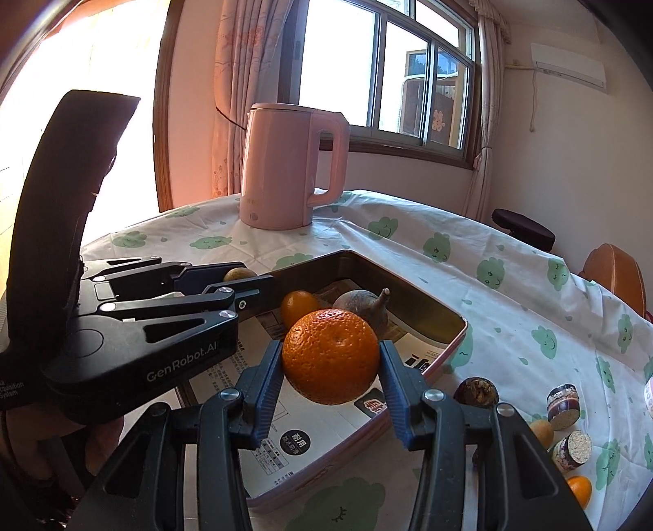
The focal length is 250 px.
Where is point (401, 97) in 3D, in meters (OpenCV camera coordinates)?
(0.485, -1.233, 1.297)

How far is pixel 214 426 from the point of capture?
2.32 inches

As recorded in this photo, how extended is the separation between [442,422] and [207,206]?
495mm

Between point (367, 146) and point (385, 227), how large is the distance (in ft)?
3.519

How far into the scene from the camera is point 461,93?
4.952ft

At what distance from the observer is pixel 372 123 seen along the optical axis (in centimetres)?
125.0

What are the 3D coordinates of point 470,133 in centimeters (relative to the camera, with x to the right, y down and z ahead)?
(125.1, -130.7, 167.6)

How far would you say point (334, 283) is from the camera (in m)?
0.277

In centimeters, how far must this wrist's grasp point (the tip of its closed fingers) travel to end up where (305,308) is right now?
7.9

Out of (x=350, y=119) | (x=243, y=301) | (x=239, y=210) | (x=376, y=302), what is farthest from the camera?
(x=350, y=119)

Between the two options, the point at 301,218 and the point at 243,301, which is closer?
the point at 243,301

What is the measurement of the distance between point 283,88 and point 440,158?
1262 mm

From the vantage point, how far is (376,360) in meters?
0.104

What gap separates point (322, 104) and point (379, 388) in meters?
1.361

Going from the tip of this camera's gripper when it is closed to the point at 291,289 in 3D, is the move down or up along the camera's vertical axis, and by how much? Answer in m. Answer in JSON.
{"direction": "up", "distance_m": 0.028}

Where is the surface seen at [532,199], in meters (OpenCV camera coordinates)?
(1.857, -0.749, 1.641)

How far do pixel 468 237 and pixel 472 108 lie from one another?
7.094ft

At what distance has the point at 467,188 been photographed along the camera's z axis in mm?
1932

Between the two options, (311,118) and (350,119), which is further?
(350,119)

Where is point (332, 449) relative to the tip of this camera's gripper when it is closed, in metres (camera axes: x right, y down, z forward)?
(0.000, 0.040, -0.034)

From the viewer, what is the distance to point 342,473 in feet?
0.388

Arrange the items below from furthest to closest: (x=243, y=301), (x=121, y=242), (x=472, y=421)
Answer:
(x=121, y=242) → (x=243, y=301) → (x=472, y=421)

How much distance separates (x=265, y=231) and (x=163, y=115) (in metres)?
0.844

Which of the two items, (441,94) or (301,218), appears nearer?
(301,218)

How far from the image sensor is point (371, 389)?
0.172m

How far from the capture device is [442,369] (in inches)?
6.59

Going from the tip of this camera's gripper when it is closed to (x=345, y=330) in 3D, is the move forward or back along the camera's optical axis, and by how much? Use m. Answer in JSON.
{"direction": "back", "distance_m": 0.023}
